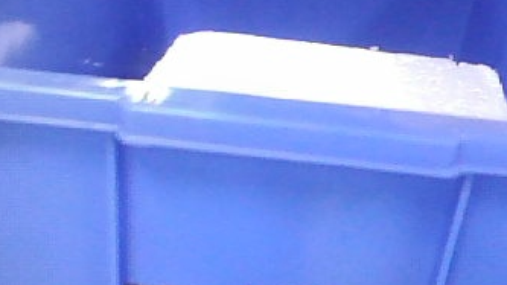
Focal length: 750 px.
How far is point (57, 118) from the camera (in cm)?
27.9
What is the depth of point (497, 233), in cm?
29.4
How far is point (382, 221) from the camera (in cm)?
29.8
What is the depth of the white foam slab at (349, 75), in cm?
55.1
